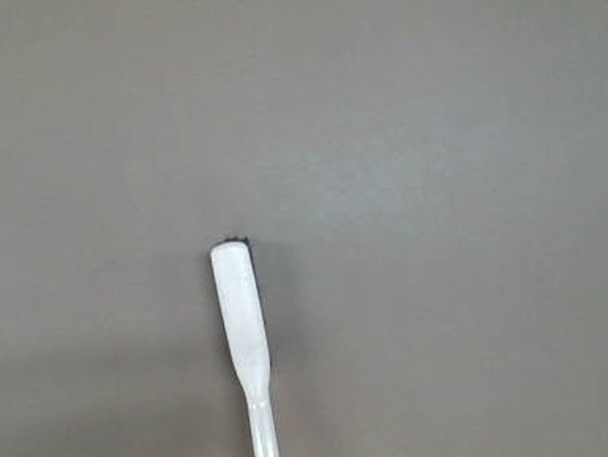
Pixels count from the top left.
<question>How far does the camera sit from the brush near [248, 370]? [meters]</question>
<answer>The depth is 0.602 m.</answer>
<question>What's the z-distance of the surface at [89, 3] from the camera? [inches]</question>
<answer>25.5 in.</answer>
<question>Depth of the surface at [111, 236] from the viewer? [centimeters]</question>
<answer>Roughly 64.1 cm from the viewpoint.</answer>
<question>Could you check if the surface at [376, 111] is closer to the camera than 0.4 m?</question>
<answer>No.</answer>
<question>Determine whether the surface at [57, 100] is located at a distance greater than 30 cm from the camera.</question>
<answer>Yes.</answer>
